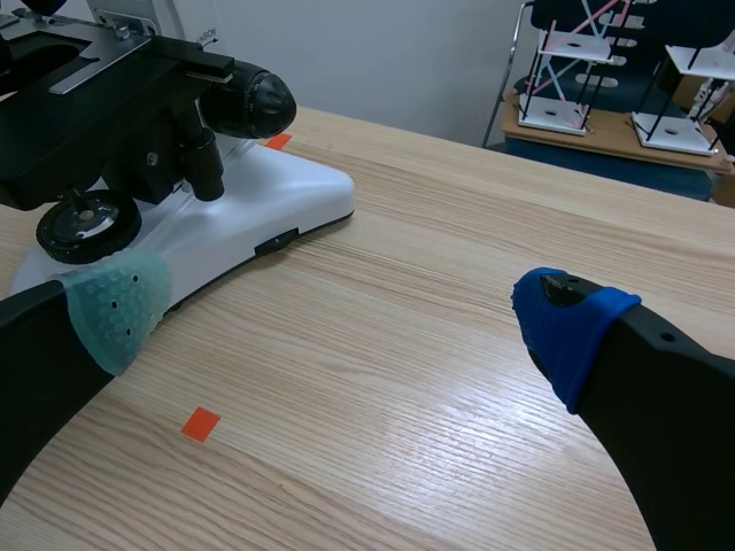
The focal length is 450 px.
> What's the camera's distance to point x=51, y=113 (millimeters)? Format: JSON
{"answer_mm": 212}
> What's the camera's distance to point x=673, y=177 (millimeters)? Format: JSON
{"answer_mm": 1040}
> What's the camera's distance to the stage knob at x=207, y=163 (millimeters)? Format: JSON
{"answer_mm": 301}
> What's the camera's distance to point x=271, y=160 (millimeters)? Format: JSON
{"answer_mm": 405}
